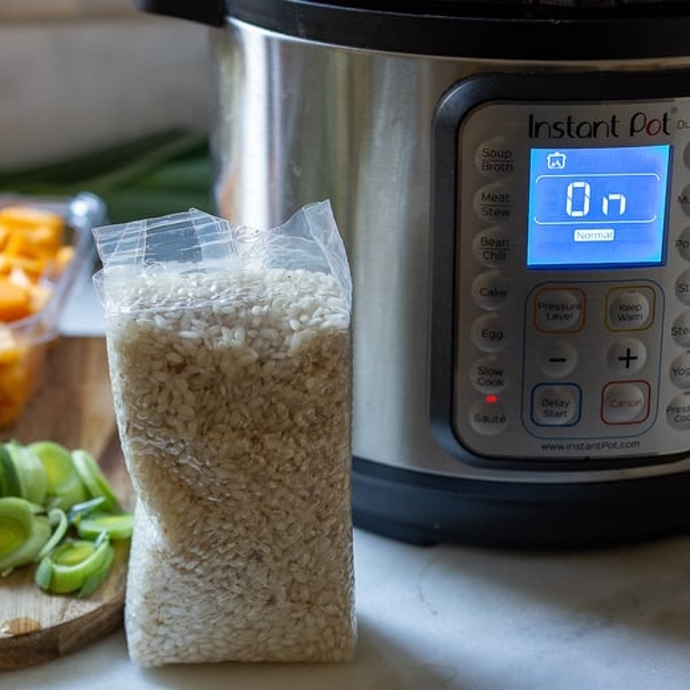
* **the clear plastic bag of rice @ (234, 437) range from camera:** 679 millimeters
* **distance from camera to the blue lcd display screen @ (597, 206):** 706 millimeters
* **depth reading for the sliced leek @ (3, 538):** 782 millimeters
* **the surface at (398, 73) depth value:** 709 millimeters
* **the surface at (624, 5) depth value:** 685 millimeters
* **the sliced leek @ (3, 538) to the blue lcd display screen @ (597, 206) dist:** 253 millimeters
